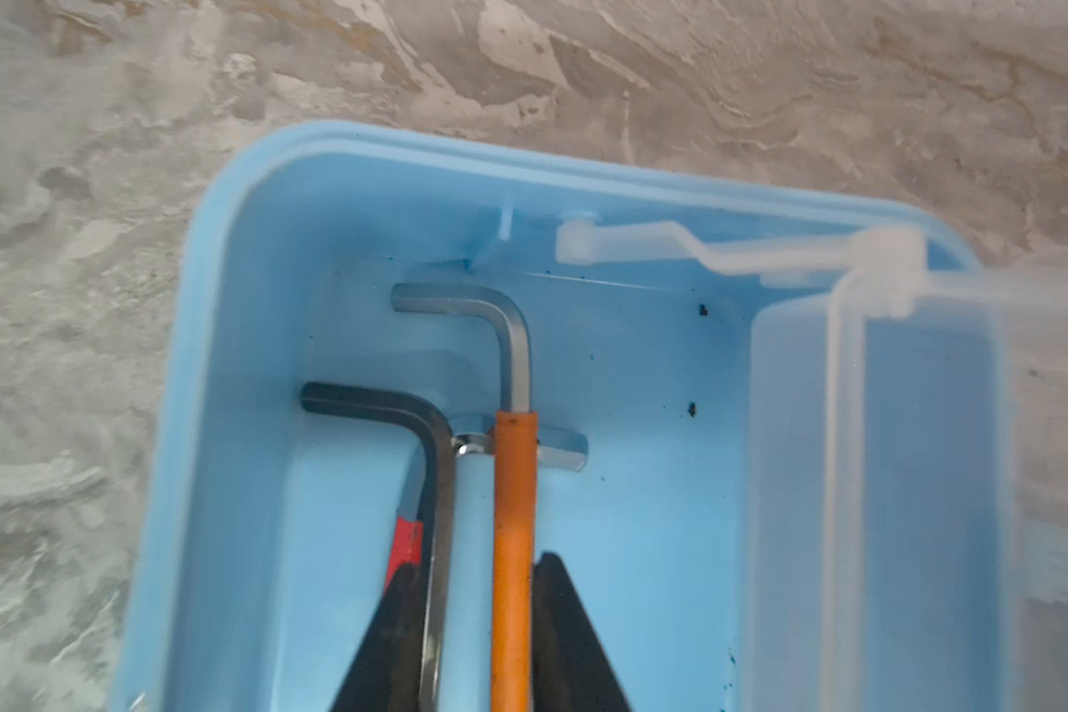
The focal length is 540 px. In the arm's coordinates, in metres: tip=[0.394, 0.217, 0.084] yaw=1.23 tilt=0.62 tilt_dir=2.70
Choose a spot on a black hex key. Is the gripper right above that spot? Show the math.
Black hex key: at (436, 478)
Spot straight below the gripper: (445, 508)
Gap right in the picture ~ -0.002 m
Gap up in the picture ~ 0.008 m
Picture right, in the arm's axes = (cos(yaw), sin(yaw)) = (cos(1.23), sin(1.23)) = (0.334, 0.942)
Picture up, in the arm's axes = (-sin(yaw), cos(yaw)) = (-0.942, 0.334)
Move = gap right * picture right + gap up * picture up = -0.002 * (0.334, 0.942) + 0.008 * (-0.942, 0.334) = (-0.008, 0.001) m
Target = tip + move = (0.394, 0.217) + (-0.008, 0.001) = (0.386, 0.218) m
Distance to move = sqrt((-0.008)**2 + 0.001**2) = 0.008 m
Lined up (within 0.02 m)? 0.008 < 0.02, so yes
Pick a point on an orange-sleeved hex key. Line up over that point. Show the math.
Orange-sleeved hex key: at (512, 563)
Spot straight below the gripper: (445, 508)
Gap right in the picture ~ 0.018 m
Gap up in the picture ~ -0.012 m
Picture right, in the arm's axes = (cos(yaw), sin(yaw)) = (cos(1.23), sin(1.23)) = (0.334, 0.942)
Picture up, in the arm's axes = (-sin(yaw), cos(yaw)) = (-0.942, 0.334)
Move = gap right * picture right + gap up * picture up = 0.018 * (0.334, 0.942) + (-0.012) * (-0.942, 0.334) = (0.017, 0.013) m
Target = tip + move = (0.394, 0.217) + (0.017, 0.013) = (0.411, 0.230) m
Distance to move = sqrt(0.017**2 + 0.013**2) = 0.021 m
Lined up before the move (within 0.02 m)? 0.021 >= 0.02, so no
